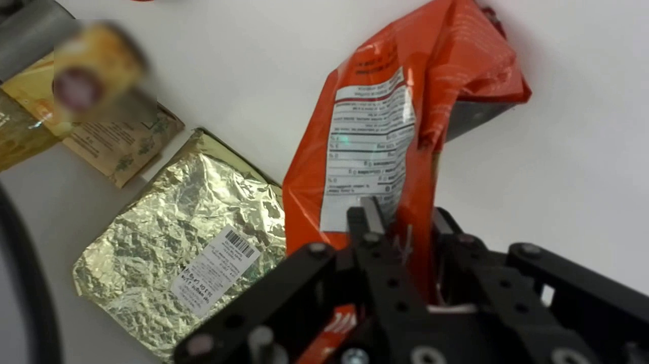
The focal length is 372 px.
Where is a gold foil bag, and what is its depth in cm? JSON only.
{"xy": [177, 242], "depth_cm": 48.9}
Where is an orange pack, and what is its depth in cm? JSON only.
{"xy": [369, 126], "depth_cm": 17.1}
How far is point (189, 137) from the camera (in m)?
0.575
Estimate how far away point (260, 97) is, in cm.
37.2
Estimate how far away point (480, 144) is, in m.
0.248
